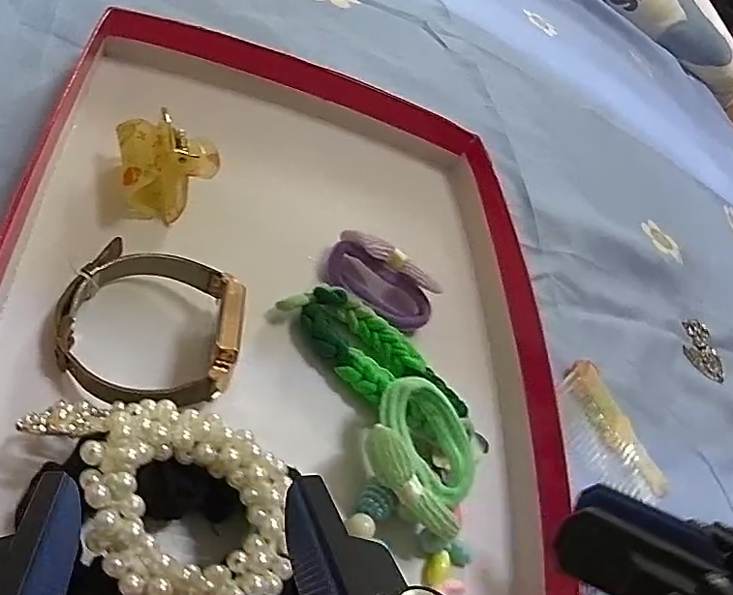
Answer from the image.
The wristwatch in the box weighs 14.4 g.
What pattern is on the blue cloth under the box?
White flowers with yellow centers
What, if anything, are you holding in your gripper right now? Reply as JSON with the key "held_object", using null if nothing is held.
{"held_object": null}
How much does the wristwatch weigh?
14.4 g
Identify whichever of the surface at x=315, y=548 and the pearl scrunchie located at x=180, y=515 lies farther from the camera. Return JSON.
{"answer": "pearl scrunchie located at x=180, y=515"}
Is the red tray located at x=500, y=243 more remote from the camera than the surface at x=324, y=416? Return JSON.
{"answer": true}
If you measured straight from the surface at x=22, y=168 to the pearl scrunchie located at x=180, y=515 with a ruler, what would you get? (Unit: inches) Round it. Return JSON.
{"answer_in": 6}
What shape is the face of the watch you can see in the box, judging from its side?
Rectangular
